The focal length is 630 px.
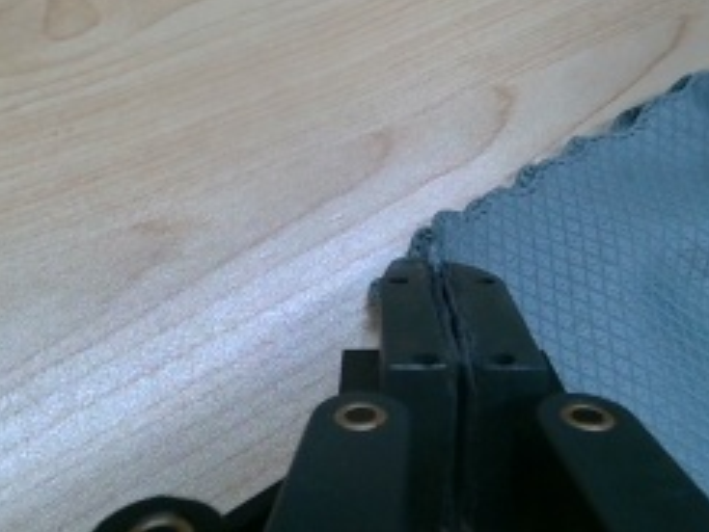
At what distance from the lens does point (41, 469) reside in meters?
0.096

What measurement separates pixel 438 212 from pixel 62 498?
0.080 metres

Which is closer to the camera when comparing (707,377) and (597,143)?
(707,377)

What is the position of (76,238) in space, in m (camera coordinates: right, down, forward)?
(-0.050, -0.005, 0.115)

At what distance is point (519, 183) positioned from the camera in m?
0.122

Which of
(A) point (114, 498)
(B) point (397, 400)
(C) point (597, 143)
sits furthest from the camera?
(C) point (597, 143)

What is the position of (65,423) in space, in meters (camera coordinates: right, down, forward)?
(-0.046, 0.025, 0.100)

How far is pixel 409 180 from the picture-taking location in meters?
0.131

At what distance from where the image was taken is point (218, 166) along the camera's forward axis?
12.6cm

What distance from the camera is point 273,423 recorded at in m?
0.104

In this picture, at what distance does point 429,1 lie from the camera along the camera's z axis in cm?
15.7

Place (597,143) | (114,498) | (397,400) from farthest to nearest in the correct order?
1. (597,143)
2. (114,498)
3. (397,400)

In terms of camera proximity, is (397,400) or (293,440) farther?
(293,440)

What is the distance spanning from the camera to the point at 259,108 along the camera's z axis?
0.134 m

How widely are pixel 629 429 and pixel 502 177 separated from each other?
0.254 feet

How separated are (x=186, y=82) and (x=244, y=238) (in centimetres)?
4.0

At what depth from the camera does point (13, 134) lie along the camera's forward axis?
0.403ft

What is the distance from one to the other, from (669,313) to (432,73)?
75 mm

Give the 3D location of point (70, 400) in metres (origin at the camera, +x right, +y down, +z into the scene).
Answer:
(-0.045, 0.022, 0.102)

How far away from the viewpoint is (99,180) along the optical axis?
121 millimetres

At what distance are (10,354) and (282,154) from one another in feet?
0.202

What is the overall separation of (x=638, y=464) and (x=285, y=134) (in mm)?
96

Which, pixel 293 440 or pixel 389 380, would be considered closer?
pixel 389 380
